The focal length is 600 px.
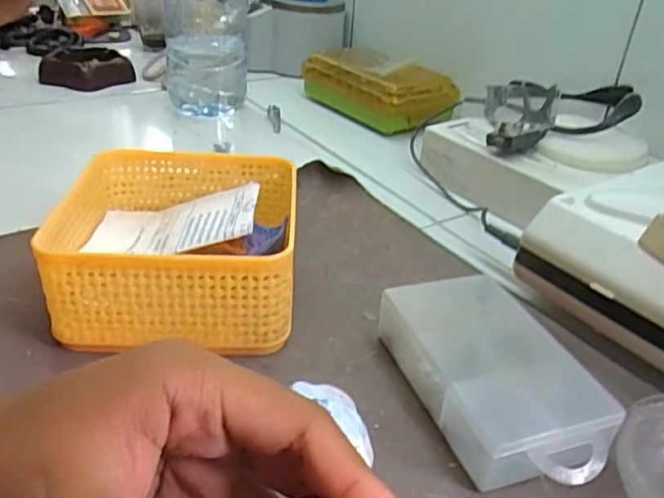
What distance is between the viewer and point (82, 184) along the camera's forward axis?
373mm

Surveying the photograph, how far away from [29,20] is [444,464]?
908 millimetres

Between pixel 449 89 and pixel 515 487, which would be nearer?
pixel 515 487

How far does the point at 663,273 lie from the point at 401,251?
6.74 inches

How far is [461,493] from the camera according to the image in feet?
0.868

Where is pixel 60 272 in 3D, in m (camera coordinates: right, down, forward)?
(-0.133, 0.011, 0.296)

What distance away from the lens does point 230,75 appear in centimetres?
64.7

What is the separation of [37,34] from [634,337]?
0.823 m

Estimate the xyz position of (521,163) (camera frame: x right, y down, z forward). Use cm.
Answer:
(15.3, -6.9, 48.5)

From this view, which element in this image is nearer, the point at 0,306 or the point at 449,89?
the point at 0,306

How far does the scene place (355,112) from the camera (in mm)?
660

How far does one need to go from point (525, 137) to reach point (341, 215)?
16.5 cm

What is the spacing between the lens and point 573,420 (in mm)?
266

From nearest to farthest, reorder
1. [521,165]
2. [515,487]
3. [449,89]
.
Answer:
[515,487] → [521,165] → [449,89]

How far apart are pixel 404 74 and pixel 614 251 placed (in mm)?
365

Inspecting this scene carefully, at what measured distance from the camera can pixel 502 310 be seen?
12.78 inches

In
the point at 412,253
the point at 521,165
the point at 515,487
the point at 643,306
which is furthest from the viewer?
the point at 521,165

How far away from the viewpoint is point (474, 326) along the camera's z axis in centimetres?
31.8

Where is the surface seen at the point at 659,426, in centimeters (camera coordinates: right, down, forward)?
(15.5, 8.4, 28.4)

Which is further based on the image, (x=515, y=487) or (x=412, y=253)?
(x=412, y=253)

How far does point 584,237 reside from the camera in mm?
356

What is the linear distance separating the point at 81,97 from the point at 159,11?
9.15 inches

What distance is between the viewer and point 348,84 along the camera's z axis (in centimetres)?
65.9
